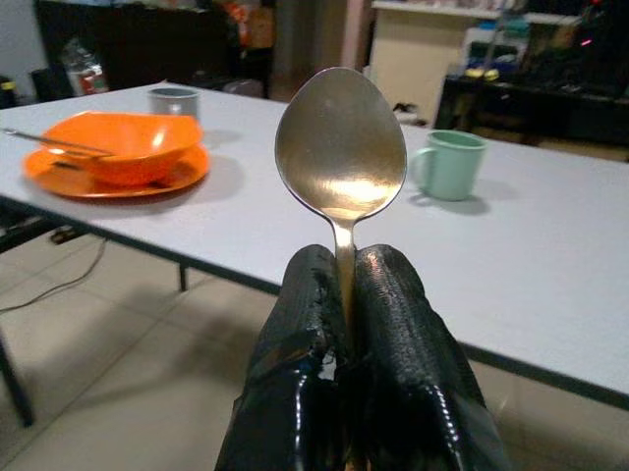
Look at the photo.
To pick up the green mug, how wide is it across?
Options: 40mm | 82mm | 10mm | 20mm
82mm

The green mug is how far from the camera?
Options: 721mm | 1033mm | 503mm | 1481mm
503mm

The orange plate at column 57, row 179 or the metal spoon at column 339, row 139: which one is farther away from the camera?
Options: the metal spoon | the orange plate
the orange plate

